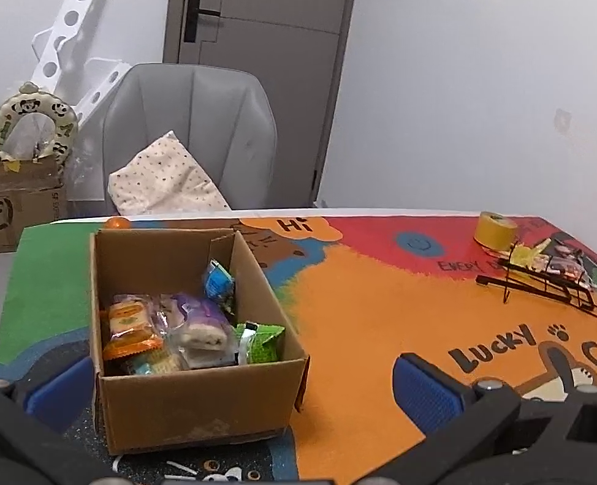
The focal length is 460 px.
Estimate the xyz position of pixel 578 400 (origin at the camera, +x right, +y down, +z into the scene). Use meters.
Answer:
(0.064, 0.034, 0.084)

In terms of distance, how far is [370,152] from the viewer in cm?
199.0

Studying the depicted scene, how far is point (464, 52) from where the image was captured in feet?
4.568

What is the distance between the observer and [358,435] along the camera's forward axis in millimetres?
393

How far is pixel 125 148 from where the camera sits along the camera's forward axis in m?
1.114

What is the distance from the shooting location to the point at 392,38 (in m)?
1.769

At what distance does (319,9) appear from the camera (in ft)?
6.601

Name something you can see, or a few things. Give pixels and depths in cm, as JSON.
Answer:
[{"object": "cardboard box", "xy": [201, 397], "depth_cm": 30.7}, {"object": "bench", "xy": [372, 318], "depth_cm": 56.5}, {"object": "snacks", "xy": [182, 330], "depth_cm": 37.3}]

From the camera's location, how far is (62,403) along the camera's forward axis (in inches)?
3.90

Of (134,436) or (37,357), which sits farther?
(37,357)

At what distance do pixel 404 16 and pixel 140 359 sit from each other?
176.3 cm

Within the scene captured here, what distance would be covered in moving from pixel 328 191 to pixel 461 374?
1.937m

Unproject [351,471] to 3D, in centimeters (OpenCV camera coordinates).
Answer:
(5.0, 19.5, 35.5)

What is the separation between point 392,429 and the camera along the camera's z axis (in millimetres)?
405

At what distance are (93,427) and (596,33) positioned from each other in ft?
4.296

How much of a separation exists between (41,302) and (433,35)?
158.0cm

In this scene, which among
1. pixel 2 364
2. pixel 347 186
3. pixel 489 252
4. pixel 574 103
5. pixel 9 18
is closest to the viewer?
pixel 2 364

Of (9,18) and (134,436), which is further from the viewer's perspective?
(9,18)
